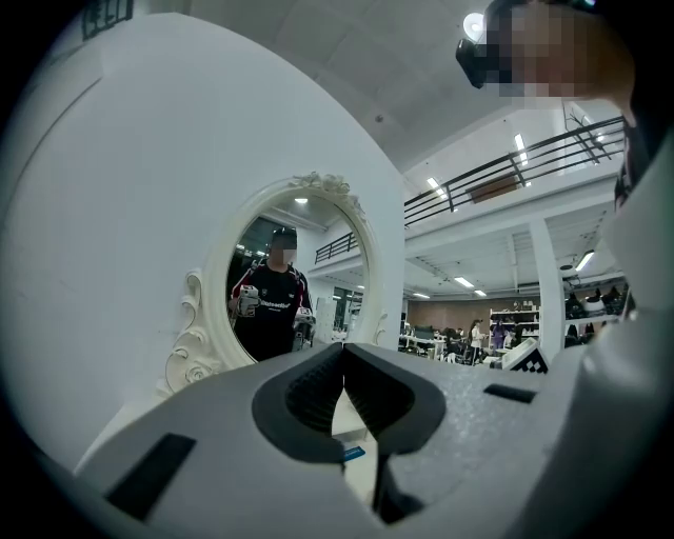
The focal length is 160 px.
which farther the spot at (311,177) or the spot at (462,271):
The spot at (462,271).
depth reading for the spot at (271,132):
0.43 metres.
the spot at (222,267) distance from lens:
0.32 metres.
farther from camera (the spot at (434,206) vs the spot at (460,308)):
The spot at (460,308).
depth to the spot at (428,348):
4.25 metres.
